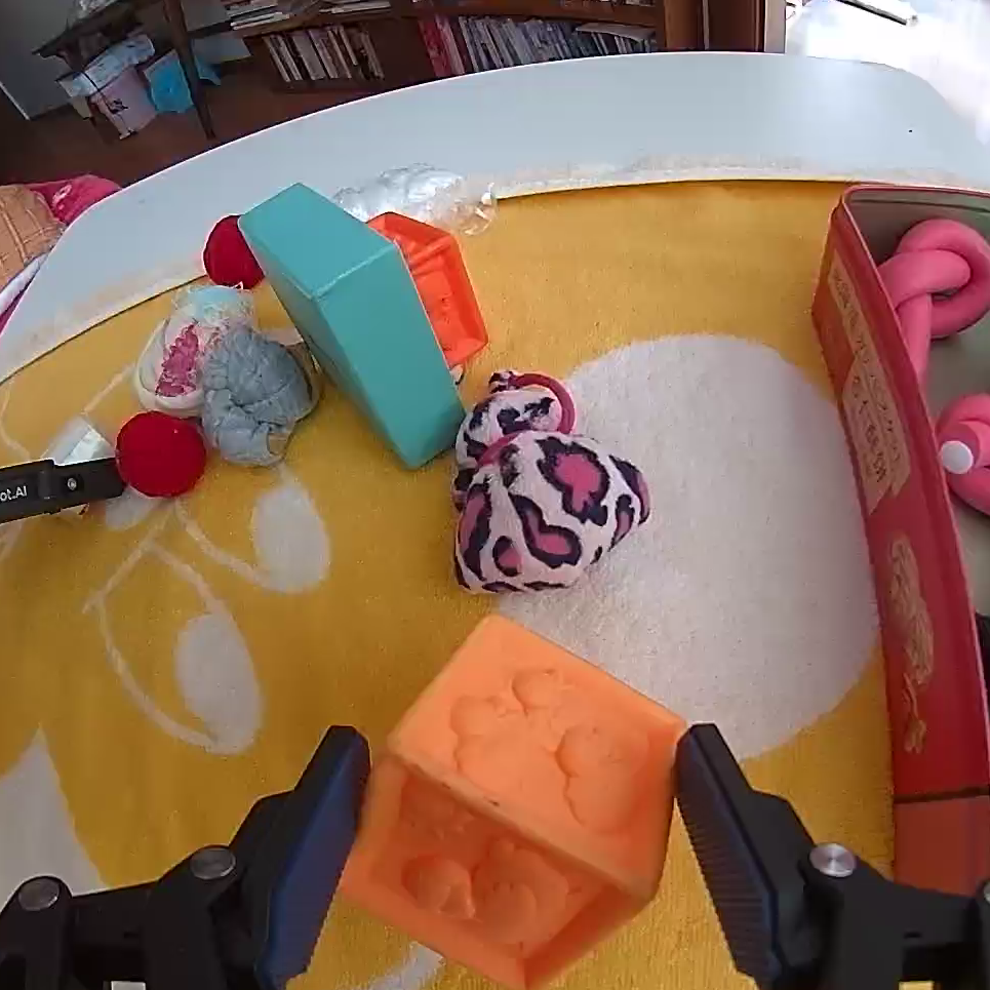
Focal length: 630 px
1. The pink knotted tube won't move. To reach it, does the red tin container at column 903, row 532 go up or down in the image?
up
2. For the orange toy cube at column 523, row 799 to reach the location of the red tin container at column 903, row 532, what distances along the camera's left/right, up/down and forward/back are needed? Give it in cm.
right by 10.8, up by 5.1, forward by 4.9
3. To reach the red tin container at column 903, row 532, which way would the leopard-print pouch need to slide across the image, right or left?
right
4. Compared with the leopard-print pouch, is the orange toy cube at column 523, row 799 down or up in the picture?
down
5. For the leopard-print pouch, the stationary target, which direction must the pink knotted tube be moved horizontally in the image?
left
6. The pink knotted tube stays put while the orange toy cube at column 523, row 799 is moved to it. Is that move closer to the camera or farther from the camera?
farther
